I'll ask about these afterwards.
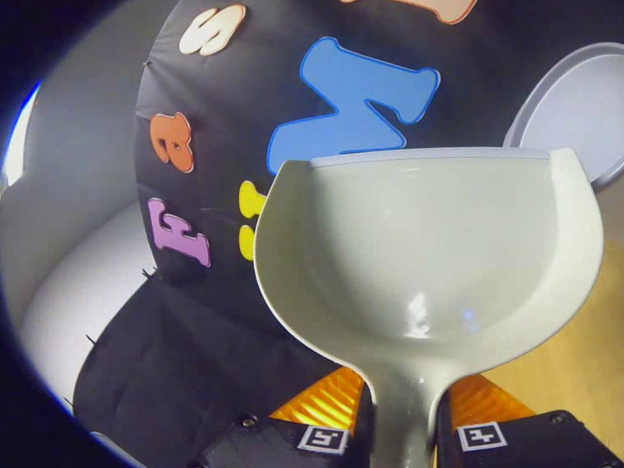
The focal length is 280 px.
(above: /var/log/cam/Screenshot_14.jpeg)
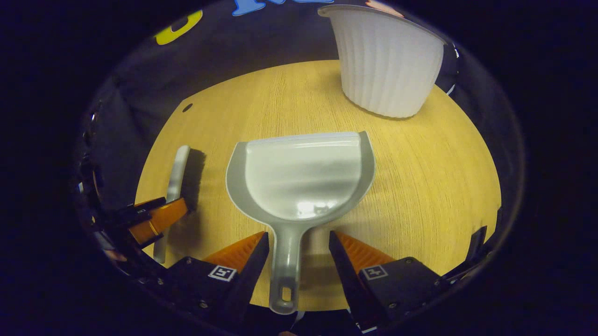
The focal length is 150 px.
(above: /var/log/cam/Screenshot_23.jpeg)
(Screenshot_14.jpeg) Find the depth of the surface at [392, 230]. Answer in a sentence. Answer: The depth of the surface at [392, 230] is 0.168 m.
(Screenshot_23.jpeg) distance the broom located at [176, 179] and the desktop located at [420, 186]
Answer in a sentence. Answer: Between the broom located at [176, 179] and the desktop located at [420, 186], the distance is 0.423 m.
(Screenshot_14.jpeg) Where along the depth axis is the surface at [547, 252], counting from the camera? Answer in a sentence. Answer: The surface at [547, 252] lies at roughly 0.111 m from the camera.
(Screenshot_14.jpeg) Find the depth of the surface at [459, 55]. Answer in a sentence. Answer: The depth of the surface at [459, 55] is 0.411 m.
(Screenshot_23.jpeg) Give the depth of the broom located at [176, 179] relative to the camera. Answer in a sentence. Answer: Relative to the camera, the broom located at [176, 179] sits at a depth of 0.206 m.
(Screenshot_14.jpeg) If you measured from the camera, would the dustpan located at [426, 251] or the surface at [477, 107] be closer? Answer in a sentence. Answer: Of the dustpan located at [426, 251] and the surface at [477, 107], the shallower in depth is the dustpan located at [426, 251].
